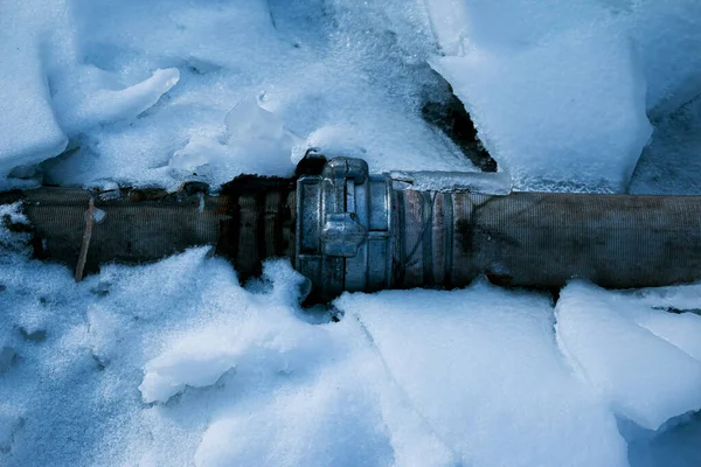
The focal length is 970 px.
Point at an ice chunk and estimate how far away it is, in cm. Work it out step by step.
Position in the image: (557, 110)
Endpoints: (434, 65), (649, 133)
Size in pixels = √((649 − 434)² + (133 − 65)²) = 225 px
Real size ≈ 25.3 cm
Distance = focal length × real size / size in pixels = 970 × 25.3 / 225 = 109.1 cm
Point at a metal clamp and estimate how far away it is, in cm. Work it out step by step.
Position in the image: (344, 228)
Endpoints: (342, 158), (346, 290)
Size in pixels = √((346 − 342)² + (290 − 158)²) = 132 px
Real size ≈ 12.9 cm
Distance = focal length × real size / size in pixels = 970 × 12.9 / 132 = 94.8 cm
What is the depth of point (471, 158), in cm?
115.6
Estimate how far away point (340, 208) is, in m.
0.94
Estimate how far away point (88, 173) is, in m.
1.05
